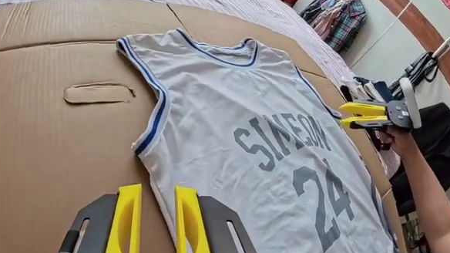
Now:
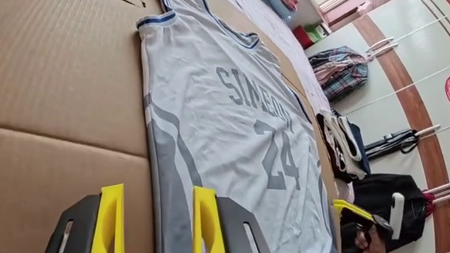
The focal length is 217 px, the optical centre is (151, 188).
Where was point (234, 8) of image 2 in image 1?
[217, 16]
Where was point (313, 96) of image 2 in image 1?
[327, 64]
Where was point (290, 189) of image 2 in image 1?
[344, 228]
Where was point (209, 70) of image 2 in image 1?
[229, 145]
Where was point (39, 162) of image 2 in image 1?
out of view
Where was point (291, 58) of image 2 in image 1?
[290, 32]
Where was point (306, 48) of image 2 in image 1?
[295, 5]
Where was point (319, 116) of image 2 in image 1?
[343, 88]
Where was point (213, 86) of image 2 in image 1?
[240, 168]
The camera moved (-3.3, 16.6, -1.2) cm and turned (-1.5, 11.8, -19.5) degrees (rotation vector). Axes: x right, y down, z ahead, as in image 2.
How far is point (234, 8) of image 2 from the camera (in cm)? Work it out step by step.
Same point in image 1: (217, 16)
Lens distortion: too large to triangulate
Depth ~ 58.0 cm
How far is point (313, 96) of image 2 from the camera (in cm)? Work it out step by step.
Same point in image 1: (327, 64)
Lens distortion: too large to triangulate
Depth ~ 90.7 cm
